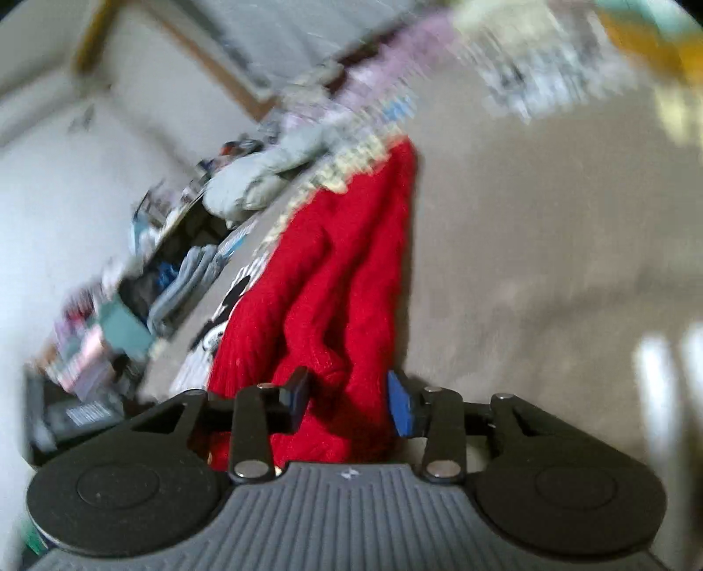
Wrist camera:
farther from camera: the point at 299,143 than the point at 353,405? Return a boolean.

true

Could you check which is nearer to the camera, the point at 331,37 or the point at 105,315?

the point at 105,315

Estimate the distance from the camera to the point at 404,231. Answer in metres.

0.246 meters

